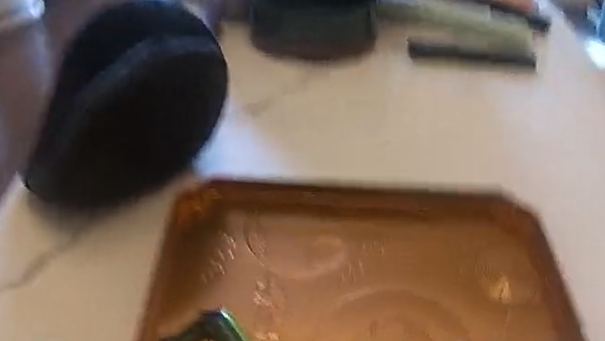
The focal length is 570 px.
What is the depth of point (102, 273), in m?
0.344
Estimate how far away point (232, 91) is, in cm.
52.8
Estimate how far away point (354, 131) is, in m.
0.481
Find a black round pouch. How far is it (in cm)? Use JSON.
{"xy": [140, 93], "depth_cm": 32.7}
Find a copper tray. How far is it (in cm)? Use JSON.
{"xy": [324, 275], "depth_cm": 35.1}
